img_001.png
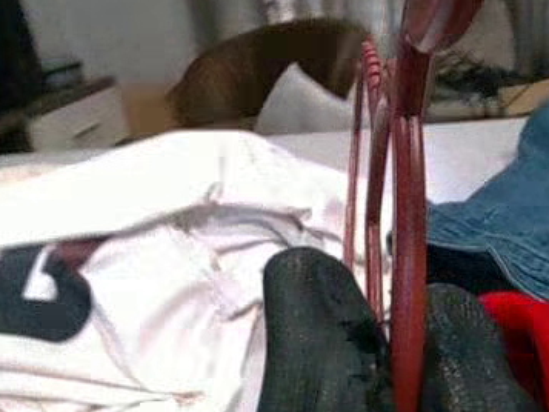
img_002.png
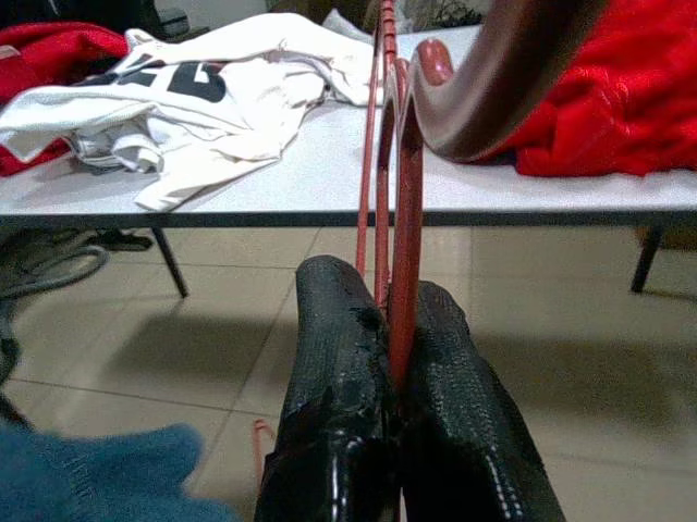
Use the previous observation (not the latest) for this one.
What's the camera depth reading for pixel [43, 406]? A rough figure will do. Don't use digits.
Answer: Thirty centimetres.
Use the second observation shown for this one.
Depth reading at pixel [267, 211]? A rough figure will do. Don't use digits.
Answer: Thirty-six centimetres.
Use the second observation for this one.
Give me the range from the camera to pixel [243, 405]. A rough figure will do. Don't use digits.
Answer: One hundred six centimetres.
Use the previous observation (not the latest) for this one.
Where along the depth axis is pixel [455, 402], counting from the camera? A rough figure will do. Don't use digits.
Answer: Six centimetres.
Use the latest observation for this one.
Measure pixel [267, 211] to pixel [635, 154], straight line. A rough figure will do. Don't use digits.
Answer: Twenty-eight centimetres.
